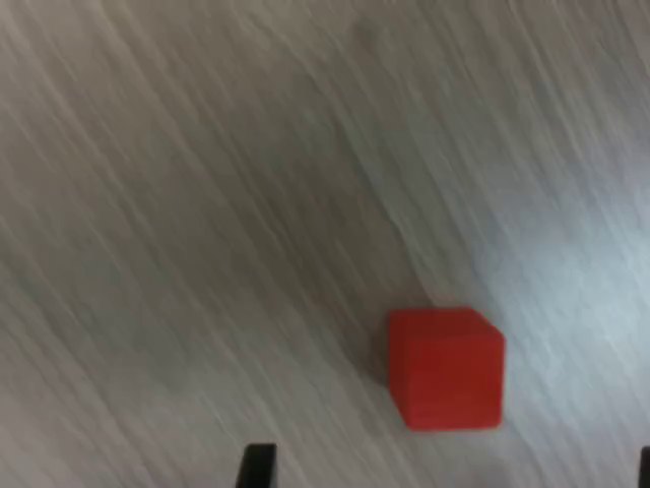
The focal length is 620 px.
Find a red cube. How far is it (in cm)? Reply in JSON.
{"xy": [445, 351], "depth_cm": 15.8}
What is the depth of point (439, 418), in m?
0.16
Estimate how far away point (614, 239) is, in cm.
18.4
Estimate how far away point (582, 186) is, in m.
0.18
